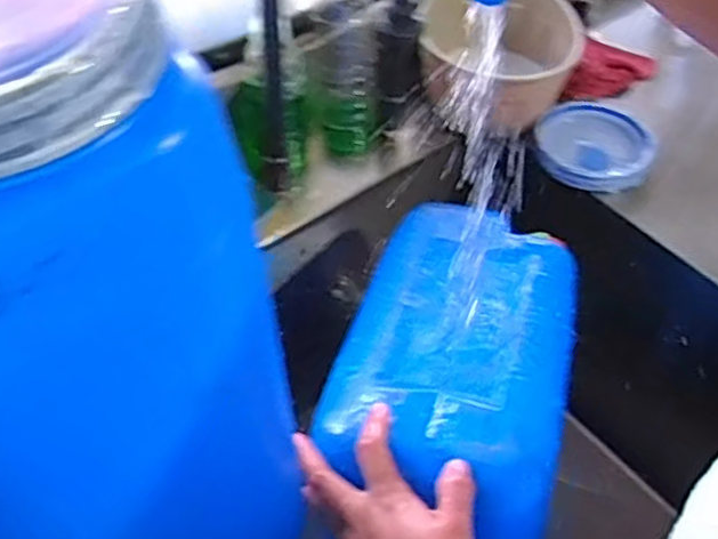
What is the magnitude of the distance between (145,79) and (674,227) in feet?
2.115

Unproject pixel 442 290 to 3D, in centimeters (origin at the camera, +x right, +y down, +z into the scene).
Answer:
(6.8, 1.7, 63.7)

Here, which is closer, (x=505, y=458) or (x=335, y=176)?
(x=505, y=458)

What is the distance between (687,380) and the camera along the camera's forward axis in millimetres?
943

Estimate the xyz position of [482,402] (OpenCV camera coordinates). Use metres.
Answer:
(0.088, 0.094, 0.554)

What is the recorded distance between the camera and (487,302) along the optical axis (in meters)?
0.625

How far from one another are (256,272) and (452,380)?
270 mm

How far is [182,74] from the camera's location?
283 mm

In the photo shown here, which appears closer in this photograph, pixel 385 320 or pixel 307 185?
pixel 385 320

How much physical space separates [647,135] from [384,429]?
51.1cm

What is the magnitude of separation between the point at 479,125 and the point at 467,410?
0.652ft

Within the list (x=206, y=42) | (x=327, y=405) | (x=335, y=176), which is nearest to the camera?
(x=327, y=405)

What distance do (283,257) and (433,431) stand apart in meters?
0.311

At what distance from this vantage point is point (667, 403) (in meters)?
0.954

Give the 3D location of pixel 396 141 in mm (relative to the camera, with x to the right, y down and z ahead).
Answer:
(42, -143, 863)

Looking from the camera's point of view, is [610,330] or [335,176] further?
[610,330]

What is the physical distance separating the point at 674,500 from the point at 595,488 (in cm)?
9.3

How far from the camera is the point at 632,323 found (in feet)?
3.122

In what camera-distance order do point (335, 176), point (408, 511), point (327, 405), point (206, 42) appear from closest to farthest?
1. point (408, 511)
2. point (327, 405)
3. point (206, 42)
4. point (335, 176)

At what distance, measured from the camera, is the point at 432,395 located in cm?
56.1

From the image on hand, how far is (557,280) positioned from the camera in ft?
2.159

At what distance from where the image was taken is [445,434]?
0.533 m

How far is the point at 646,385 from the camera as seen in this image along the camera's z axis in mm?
958
